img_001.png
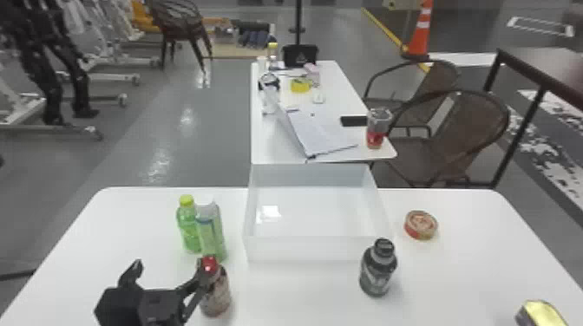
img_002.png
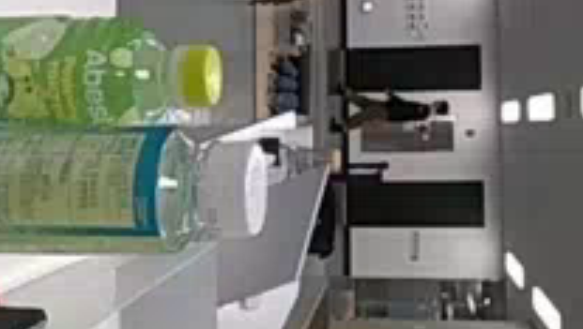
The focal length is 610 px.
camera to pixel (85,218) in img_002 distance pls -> 0.246 m
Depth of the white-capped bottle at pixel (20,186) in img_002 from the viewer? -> 0.248 m
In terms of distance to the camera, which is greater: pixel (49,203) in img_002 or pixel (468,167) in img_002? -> Pixel (468,167) in img_002
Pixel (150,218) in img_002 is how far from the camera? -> 0.245 m
